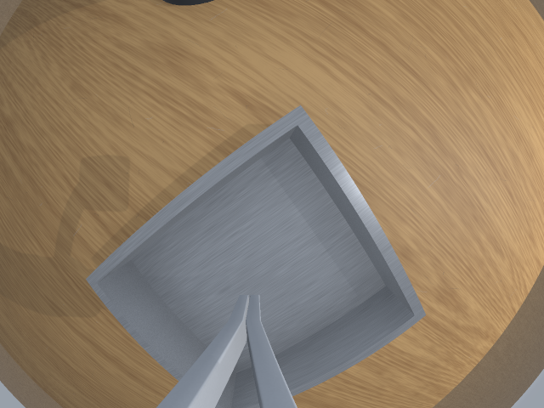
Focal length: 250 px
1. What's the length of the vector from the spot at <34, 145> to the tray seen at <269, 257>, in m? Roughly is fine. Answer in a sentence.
My estimate is 0.25 metres.
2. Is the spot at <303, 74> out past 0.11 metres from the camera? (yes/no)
Yes.
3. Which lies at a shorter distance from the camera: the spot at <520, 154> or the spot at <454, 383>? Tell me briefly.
Closer: the spot at <520, 154>
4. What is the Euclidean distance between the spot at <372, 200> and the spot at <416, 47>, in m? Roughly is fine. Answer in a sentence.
The distance is about 0.14 metres.
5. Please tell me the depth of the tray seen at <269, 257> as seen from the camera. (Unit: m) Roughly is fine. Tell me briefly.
Roughly 0.17 metres from the viewpoint.
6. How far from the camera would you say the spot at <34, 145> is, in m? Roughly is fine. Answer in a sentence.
It's 0.16 metres away.
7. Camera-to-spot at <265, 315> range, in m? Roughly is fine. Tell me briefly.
Close to 0.17 metres.
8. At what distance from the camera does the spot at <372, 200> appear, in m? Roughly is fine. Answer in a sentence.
It's about 0.17 metres away.
